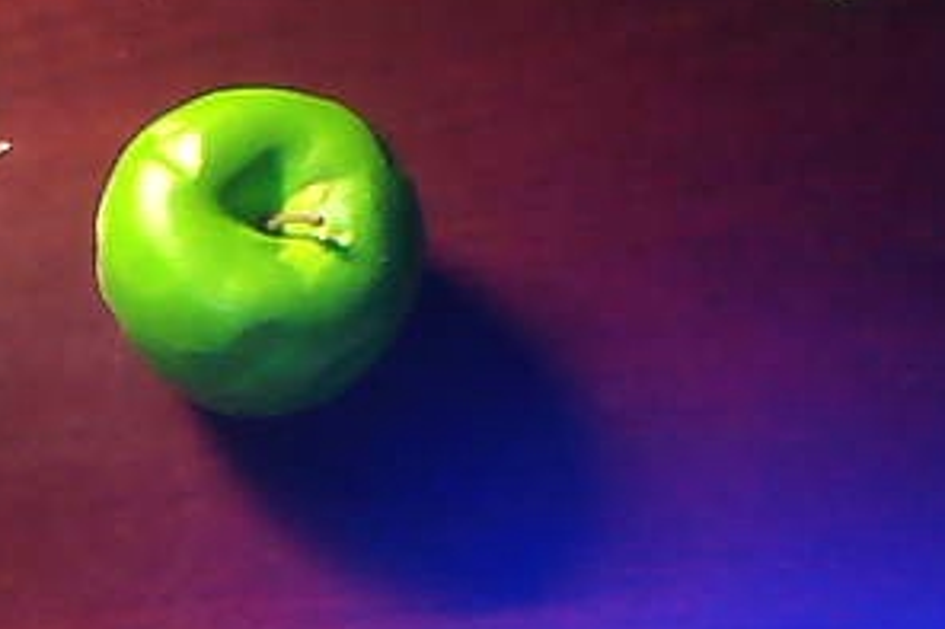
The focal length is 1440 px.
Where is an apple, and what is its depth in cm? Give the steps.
Location: (257, 215)
Edges: (143, 127), (376, 360)
Apparent size = sqrt((376 - 143)**2 + (360 - 127)**2) = 330 px
Actual size ~ 7.9 cm
Distance from the camera = focal length * actual size / apparent size = 1440 * 7.9 / 330 = 34.5 cm
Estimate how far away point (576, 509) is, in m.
0.38
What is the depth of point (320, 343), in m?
0.33
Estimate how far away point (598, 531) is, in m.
0.38
